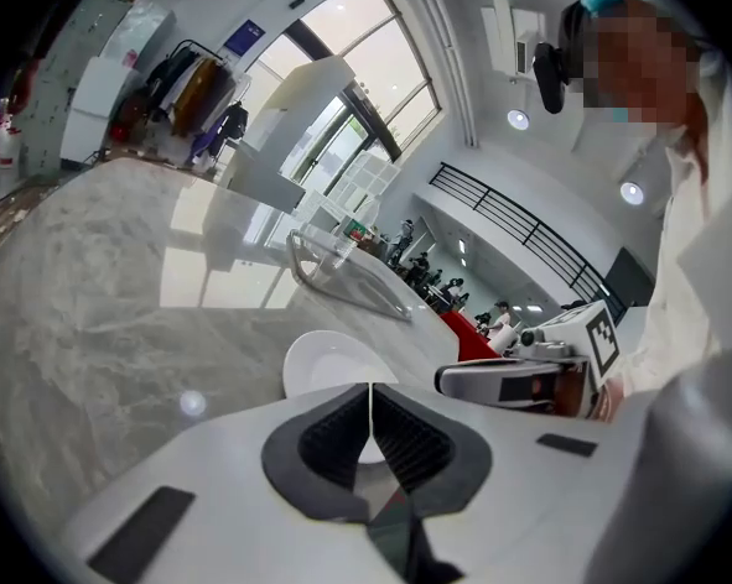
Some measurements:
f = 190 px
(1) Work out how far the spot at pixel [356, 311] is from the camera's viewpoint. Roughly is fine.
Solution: 36 centimeters.
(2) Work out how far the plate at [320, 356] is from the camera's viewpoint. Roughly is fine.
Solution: 19 centimeters.
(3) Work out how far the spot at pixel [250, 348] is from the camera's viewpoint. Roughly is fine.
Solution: 15 centimeters.
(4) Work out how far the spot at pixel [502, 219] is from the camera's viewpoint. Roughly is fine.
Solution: 378 centimeters.
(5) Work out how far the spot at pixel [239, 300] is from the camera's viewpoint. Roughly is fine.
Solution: 18 centimeters.
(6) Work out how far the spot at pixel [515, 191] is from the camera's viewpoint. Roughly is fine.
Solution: 361 centimeters.
